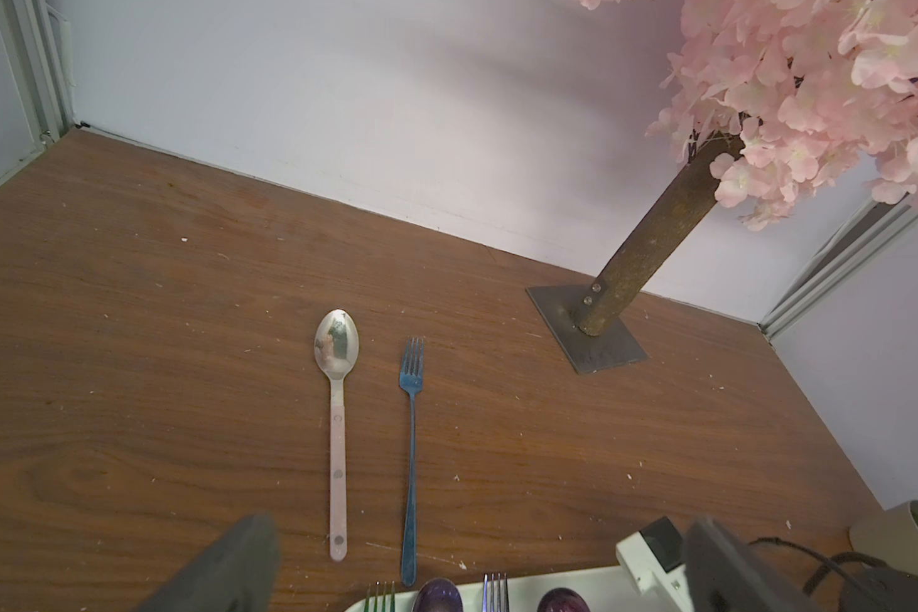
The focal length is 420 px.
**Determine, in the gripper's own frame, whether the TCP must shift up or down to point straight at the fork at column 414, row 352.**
In gripper coordinates, pointing straight at the fork at column 414, row 352 requires the gripper to move down.

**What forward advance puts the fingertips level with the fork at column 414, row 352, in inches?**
Something like 12.9 inches.

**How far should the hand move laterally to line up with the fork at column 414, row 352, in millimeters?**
About 68 millimeters to the left.

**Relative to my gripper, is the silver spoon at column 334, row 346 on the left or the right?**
Left, no doubt.

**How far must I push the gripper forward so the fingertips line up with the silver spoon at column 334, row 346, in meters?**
Close to 0.281 meters.

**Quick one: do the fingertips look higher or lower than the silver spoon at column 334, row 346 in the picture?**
In the picture, the fingertips appear lower than the silver spoon at column 334, row 346.

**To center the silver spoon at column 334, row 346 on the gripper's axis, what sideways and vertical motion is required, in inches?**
Move 5.4 inches to the left and 5.8 inches down.

